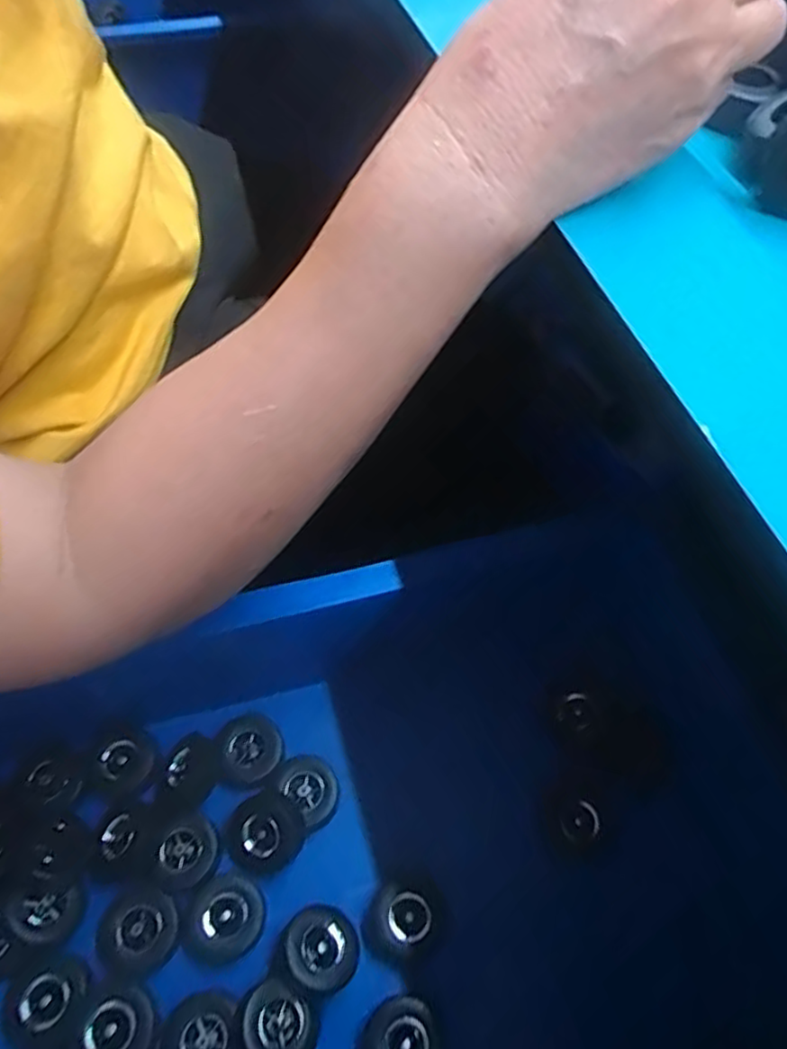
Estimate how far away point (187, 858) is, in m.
0.359
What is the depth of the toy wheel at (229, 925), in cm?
35.8
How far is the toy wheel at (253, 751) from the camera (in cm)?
38.4
